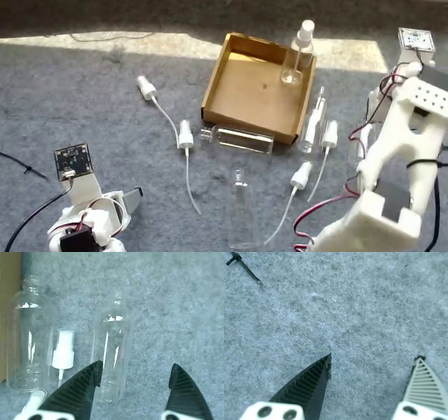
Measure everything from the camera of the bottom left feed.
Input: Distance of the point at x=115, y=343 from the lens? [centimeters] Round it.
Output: 19 centimeters
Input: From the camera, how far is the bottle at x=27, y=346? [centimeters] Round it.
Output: 18 centimeters
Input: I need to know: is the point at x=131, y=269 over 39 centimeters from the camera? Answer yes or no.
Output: No
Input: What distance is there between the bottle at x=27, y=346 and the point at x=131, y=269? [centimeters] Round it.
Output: 15 centimeters
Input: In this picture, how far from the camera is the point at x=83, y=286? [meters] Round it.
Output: 0.17 meters
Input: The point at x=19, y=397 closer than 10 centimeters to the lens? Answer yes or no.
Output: No
